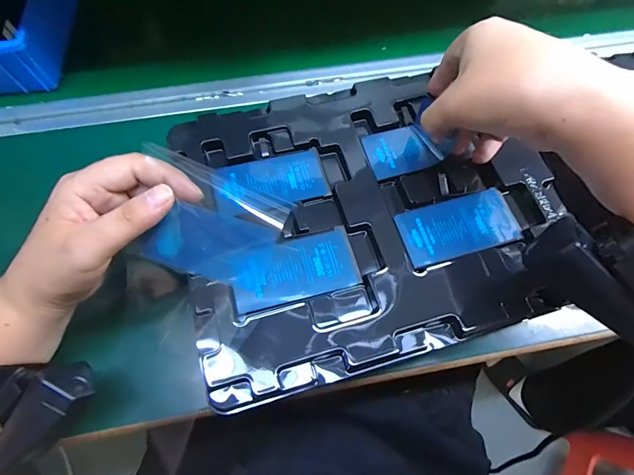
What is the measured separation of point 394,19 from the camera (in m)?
0.726

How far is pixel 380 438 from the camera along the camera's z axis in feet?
1.344

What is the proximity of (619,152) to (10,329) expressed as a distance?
0.336 meters

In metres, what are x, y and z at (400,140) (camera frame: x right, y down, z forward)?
(0.069, -0.079, 0.289)

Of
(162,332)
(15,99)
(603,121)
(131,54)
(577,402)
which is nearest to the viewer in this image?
(603,121)

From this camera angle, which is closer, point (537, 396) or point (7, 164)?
point (7, 164)

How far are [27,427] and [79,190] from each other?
0.151 meters

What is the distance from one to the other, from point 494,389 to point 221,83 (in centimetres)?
98.9

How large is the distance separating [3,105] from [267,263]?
1.246ft

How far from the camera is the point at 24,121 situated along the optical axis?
0.377 metres

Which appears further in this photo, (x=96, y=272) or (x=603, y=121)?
(x=96, y=272)

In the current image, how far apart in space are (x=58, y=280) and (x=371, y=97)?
10.32 inches

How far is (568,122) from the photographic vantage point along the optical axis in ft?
0.538

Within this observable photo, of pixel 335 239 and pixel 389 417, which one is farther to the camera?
pixel 389 417

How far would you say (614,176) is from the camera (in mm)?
161

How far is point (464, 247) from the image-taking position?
0.826ft

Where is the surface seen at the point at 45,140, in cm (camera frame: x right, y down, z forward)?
(-29.9, -10.7, 38.8)

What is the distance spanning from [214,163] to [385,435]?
13.98 inches

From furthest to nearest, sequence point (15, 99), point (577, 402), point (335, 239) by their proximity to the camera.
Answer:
point (577, 402)
point (15, 99)
point (335, 239)

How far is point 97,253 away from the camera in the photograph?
0.201 metres

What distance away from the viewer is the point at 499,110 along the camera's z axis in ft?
0.593

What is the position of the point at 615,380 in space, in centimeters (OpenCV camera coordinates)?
(63.5, 30.3, 75.0)

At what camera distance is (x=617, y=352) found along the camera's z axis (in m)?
0.754
